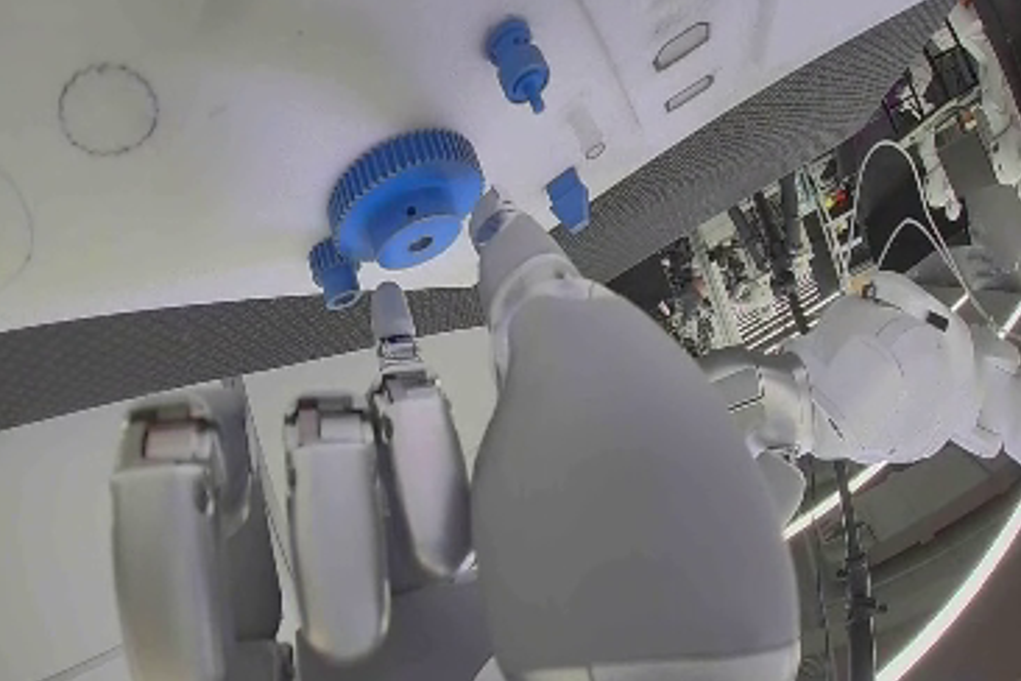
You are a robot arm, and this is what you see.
1. Estimate the blue gear at 405,196's real width, not how big it looks in the image. No need to be exact. Reply in plain English.
The physical width of the blue gear at 405,196 comes out to 6 cm.
2. How much distance separates the camera from the blue gear at 405,196? No need to be exact. Reply in plain English.
The blue gear at 405,196 sits 12 cm from the camera.
